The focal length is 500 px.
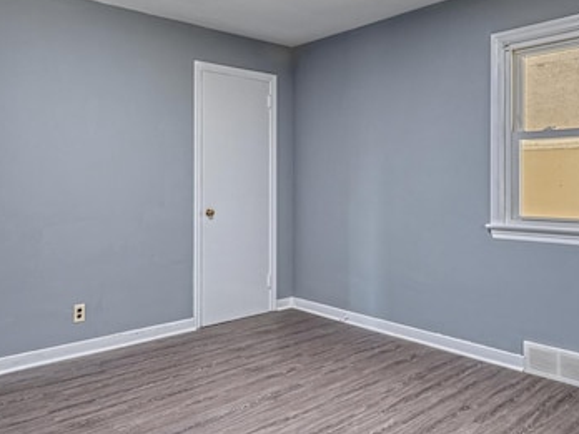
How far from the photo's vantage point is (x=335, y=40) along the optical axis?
4.41m

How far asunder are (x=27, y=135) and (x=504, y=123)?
3.17 m

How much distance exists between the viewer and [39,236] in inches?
131

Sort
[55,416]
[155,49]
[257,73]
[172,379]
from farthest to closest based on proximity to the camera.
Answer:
[257,73] > [155,49] > [172,379] > [55,416]

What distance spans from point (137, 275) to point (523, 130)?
2.94 metres

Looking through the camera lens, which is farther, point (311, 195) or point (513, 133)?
point (311, 195)

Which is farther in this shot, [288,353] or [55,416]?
[288,353]

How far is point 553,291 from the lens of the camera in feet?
10.5

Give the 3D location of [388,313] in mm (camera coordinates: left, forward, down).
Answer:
(-792, 4135, 769)

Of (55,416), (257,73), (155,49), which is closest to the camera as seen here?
(55,416)

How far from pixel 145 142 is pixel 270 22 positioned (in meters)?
1.42

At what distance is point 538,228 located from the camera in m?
3.21

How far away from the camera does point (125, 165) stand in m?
3.73

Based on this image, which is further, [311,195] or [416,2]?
[311,195]

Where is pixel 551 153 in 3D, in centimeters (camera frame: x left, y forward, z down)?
(-165, 320, -41)

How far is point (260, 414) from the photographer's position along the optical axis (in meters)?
2.74

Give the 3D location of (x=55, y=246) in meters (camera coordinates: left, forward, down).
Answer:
(1.62, 3.41, 0.20)

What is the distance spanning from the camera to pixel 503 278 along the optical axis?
3410mm

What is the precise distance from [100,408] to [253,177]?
2413mm

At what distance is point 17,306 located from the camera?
3.26m

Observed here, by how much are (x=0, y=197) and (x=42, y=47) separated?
1.04 meters

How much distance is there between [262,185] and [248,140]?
0.44 metres

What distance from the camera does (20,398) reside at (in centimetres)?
287
